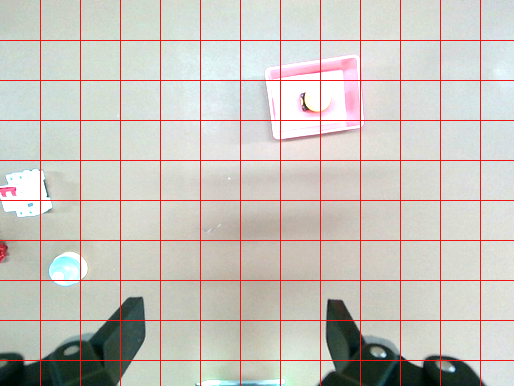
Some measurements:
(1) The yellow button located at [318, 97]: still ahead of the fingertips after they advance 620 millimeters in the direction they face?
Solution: Nope.
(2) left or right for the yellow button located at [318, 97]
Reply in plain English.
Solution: Easy: right.
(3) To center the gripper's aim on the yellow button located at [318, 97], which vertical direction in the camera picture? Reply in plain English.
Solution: Head up to aim at the yellow button located at [318, 97].
